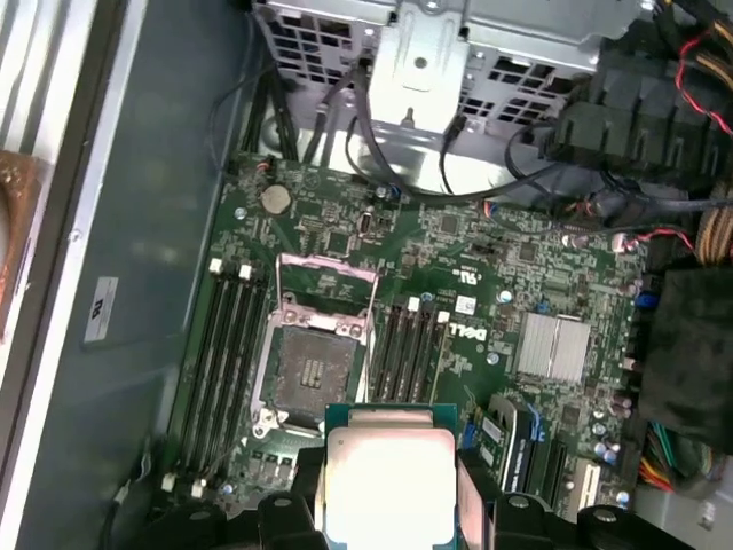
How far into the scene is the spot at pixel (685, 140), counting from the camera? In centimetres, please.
Estimated at 25.0 centimetres.
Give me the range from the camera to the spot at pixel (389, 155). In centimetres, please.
It's 33.8 centimetres away.
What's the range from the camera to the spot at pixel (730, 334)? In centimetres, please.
It's 23.4 centimetres away.
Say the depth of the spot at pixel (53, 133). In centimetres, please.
The depth is 34.8 centimetres.
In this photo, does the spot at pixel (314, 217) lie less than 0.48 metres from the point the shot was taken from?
Yes
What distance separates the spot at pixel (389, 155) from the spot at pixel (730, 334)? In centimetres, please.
The distance is about 23.4 centimetres.
